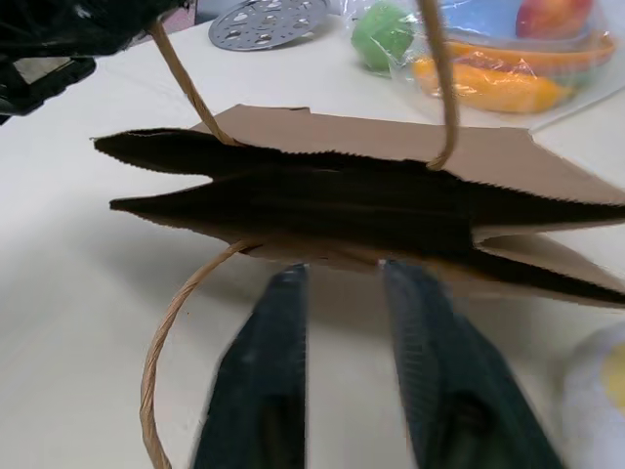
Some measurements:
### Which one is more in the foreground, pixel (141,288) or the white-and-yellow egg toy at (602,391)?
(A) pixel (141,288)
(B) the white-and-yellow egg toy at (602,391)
(B) the white-and-yellow egg toy at (602,391)

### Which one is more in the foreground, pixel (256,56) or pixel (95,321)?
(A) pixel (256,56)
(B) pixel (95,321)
(B) pixel (95,321)

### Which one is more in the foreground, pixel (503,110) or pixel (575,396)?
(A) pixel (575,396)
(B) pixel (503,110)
(A) pixel (575,396)

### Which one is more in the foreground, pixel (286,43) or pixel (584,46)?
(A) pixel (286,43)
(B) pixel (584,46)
(B) pixel (584,46)

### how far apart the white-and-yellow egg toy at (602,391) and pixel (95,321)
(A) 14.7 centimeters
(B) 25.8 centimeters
(B) 25.8 centimeters

